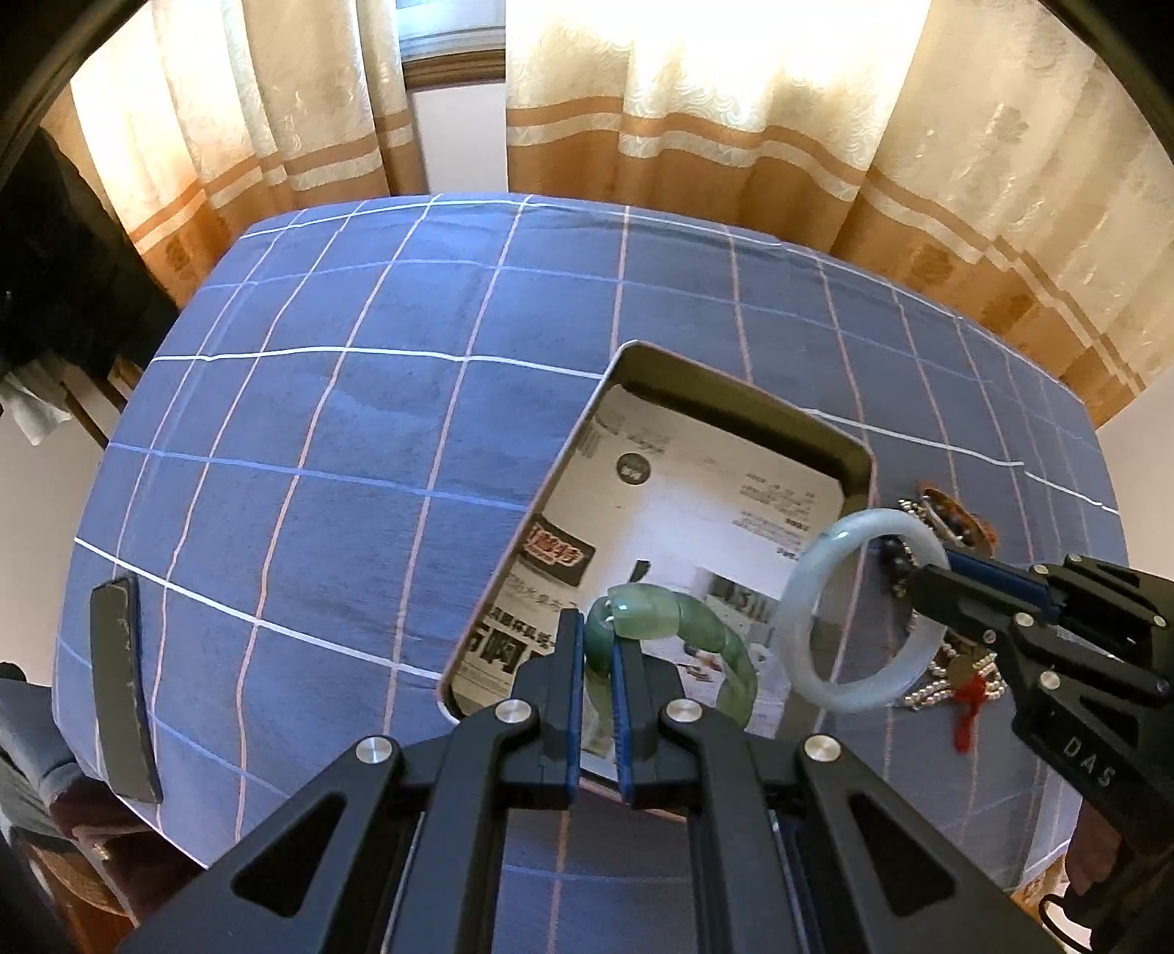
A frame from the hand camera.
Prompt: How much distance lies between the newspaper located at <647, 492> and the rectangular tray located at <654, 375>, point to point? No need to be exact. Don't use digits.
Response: six centimetres

